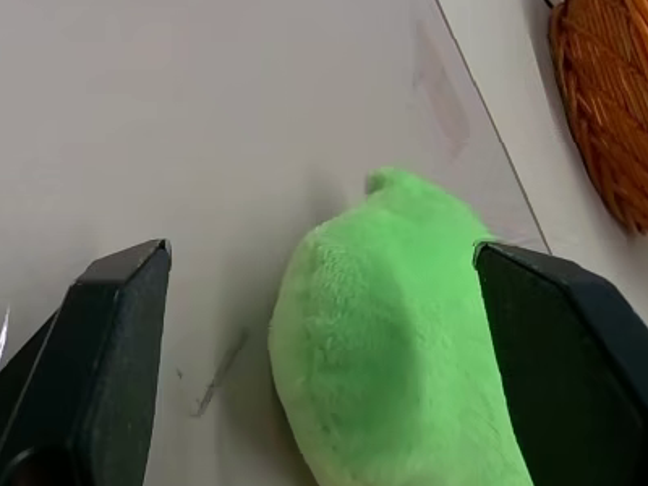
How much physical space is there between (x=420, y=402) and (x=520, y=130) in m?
0.27

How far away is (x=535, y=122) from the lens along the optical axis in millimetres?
391

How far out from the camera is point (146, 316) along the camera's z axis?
0.08 m

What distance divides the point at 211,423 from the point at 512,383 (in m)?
0.07

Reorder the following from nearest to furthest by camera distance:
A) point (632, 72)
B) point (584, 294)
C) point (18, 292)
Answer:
point (584, 294) → point (18, 292) → point (632, 72)

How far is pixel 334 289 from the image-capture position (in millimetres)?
135

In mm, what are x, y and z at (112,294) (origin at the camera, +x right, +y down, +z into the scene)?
(-25, 6, 75)

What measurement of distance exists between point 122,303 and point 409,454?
0.261ft

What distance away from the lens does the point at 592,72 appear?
419 mm

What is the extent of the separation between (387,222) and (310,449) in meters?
0.05

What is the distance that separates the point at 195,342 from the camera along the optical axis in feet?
0.46

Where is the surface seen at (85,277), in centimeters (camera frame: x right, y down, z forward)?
(-3.1, 0.4, 8.1)

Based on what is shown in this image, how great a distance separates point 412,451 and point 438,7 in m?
0.26

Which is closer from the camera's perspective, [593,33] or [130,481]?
[130,481]

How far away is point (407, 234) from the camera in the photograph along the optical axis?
15.1cm

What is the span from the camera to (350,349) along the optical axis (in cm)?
13.3

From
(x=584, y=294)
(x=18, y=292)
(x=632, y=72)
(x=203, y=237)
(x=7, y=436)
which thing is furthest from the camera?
(x=632, y=72)

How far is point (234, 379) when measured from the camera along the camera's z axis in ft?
0.48

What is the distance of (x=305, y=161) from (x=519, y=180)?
0.581 ft

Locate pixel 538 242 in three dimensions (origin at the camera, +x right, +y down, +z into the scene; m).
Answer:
(0.107, -0.001, 0.331)

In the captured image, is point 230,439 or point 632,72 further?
point 632,72

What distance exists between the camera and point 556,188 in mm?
381
